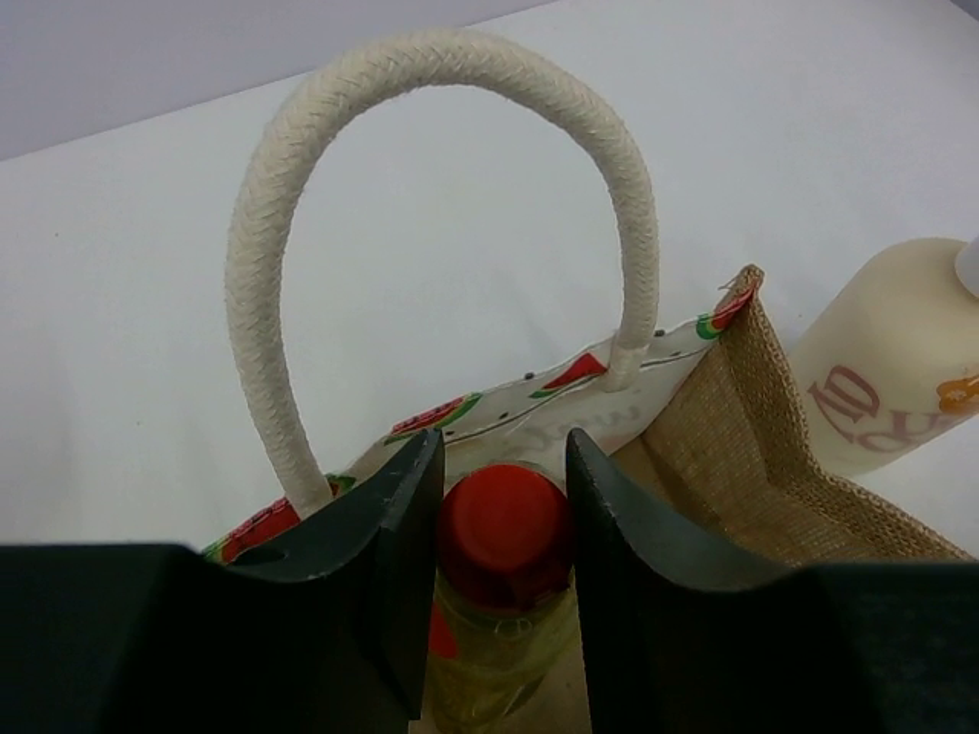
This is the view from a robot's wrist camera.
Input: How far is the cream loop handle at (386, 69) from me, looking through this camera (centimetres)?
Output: The camera is 9.9 cm from the cream loop handle at (386, 69).
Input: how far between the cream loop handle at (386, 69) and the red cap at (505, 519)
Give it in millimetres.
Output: That's roughly 82 mm.
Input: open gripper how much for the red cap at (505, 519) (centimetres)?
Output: My estimate is 2.6 cm.
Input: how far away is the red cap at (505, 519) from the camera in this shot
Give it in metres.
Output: It's roughly 0.111 m from the lens.
